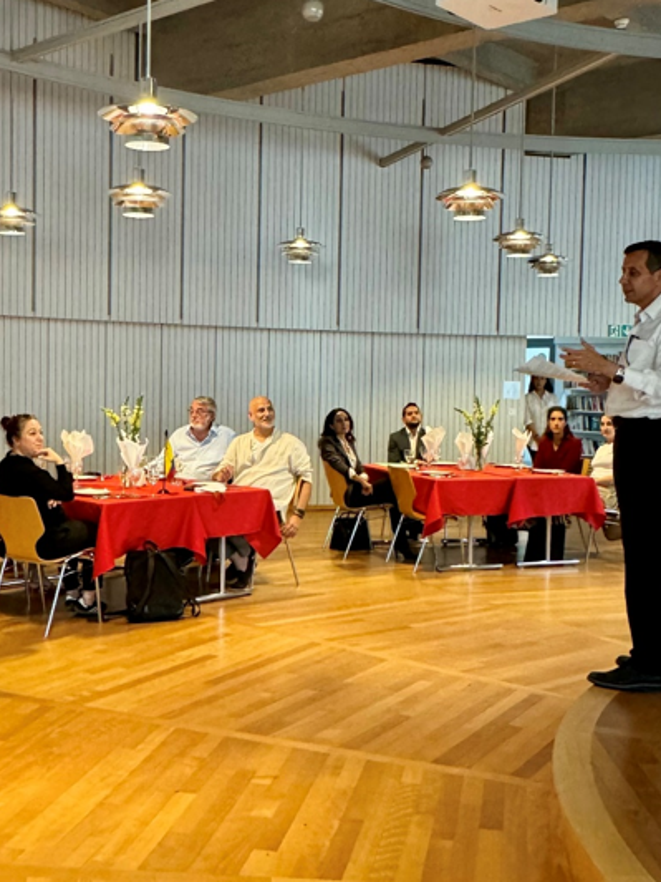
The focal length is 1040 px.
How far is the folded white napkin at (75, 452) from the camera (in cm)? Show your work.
Opposite edges: (77, 430), (77, 474)
Physical span ≈ 34.0 cm
Span in pixels = 474 - 430 = 44 px
Distance = focal length × physical span / span in pixels = 1040 × 34.0 / 44 = 803.6 cm
